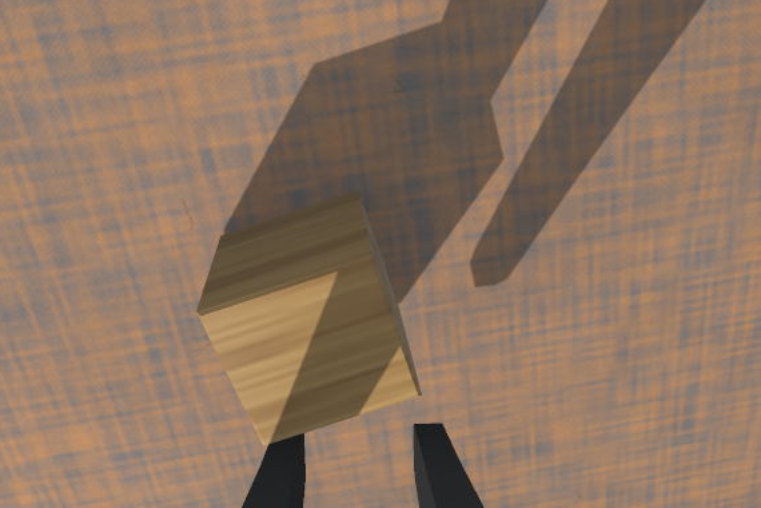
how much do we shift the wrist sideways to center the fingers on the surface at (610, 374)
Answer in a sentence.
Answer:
The lateral move that lines the hand up with the surface at (610, 374) is 6.0 cm to the right.
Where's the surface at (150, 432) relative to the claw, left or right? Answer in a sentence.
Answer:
The surface at (150, 432) lies to the gripper's left.
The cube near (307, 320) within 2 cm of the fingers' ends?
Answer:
no
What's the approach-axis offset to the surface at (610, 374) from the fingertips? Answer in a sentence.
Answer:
The forward distance from the fingertips along the approach axis to the surface at (610, 374) is 2.5 cm.
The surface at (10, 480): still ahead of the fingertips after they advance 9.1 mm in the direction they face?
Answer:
yes
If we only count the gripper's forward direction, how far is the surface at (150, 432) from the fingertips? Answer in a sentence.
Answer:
Counting only the direction the gripper points, the surface at (150, 432) is ahead of the jaw tips by 2.0 cm.
